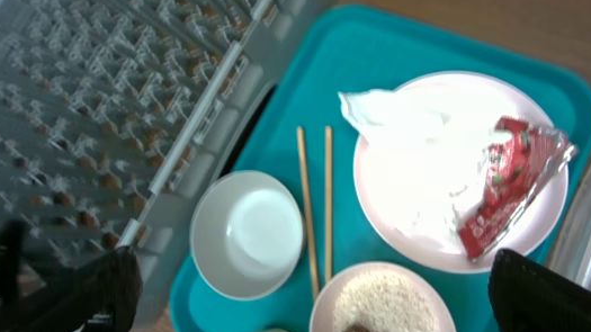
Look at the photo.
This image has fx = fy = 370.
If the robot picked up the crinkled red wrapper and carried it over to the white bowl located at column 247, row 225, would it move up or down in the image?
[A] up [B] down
B
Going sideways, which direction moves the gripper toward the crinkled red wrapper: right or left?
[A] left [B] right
B
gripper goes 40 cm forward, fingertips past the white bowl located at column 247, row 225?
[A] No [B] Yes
B
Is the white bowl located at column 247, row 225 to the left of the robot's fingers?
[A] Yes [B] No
A
